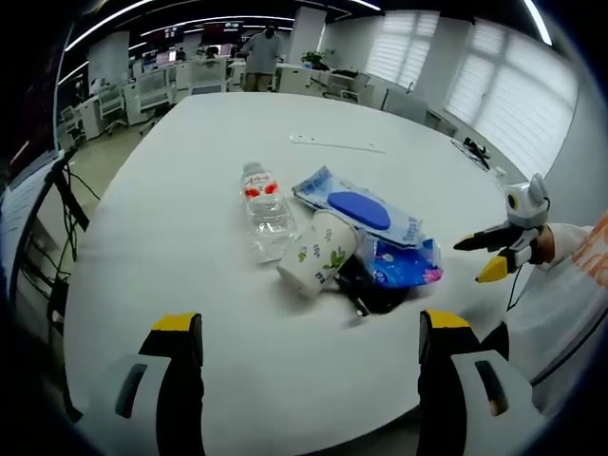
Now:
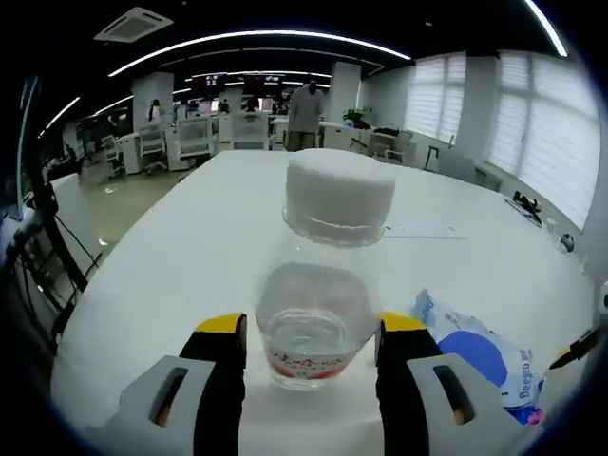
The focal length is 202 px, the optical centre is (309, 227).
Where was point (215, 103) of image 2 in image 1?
[172, 53]
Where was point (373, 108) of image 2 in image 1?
[336, 51]
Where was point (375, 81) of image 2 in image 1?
[341, 26]
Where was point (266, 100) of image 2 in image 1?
[225, 45]
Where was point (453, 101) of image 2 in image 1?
[418, 52]
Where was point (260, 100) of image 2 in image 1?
[219, 46]
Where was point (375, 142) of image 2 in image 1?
[333, 83]
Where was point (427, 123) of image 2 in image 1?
[389, 68]
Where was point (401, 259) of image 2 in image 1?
[317, 156]
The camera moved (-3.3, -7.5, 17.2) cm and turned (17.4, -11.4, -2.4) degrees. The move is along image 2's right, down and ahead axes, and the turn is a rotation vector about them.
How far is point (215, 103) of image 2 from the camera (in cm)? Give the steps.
Same point in image 1: (172, 53)
Lens distortion: too large to triangulate
Estimated depth ≈ 256.9 cm
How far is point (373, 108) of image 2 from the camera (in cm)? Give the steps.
Same point in image 1: (336, 51)
Lens distortion: too large to triangulate
Estimated depth ≈ 508.7 cm
